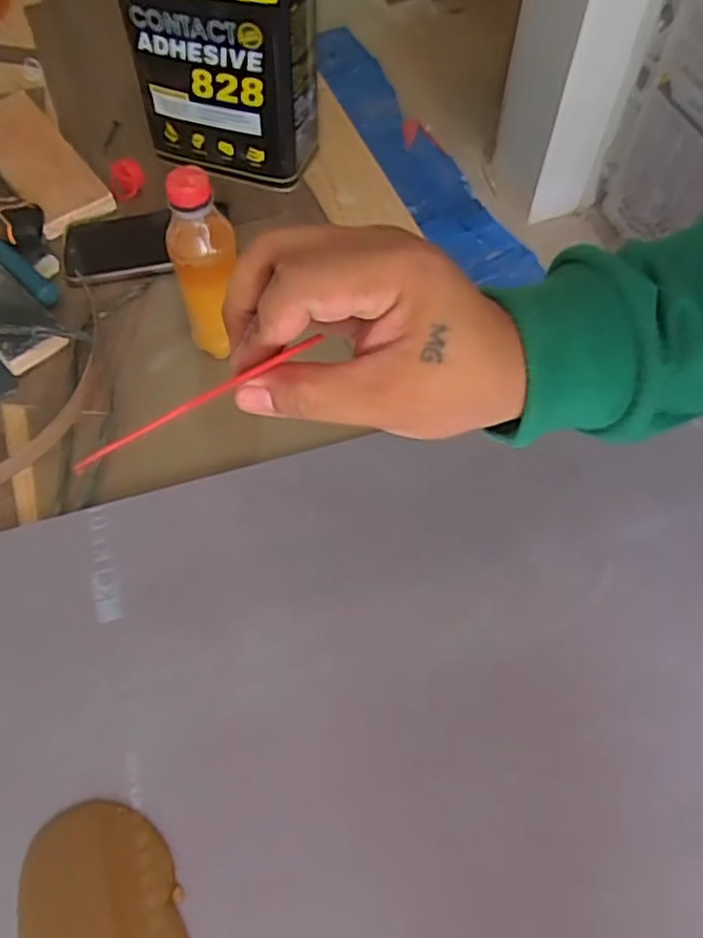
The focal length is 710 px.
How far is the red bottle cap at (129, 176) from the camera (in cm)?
73.4
